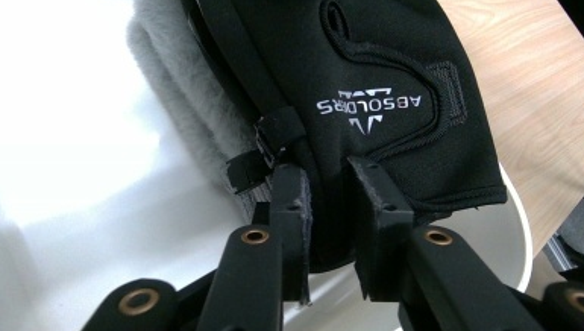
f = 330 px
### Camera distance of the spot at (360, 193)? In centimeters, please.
Looking through the camera, the spot at (360, 193) is about 8.5 centimeters away.

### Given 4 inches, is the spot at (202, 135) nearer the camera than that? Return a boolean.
False

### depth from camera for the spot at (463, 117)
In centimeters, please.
In this image, the depth of the spot at (463, 117) is roughly 11.3 centimeters.

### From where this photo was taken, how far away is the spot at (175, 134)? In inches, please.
Along the camera's viewing axis, the spot at (175, 134) is 7.6 inches out.

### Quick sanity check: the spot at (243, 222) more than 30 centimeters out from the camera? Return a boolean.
False

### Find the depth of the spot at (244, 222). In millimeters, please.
The spot at (244, 222) lies at roughly 194 millimeters from the camera.

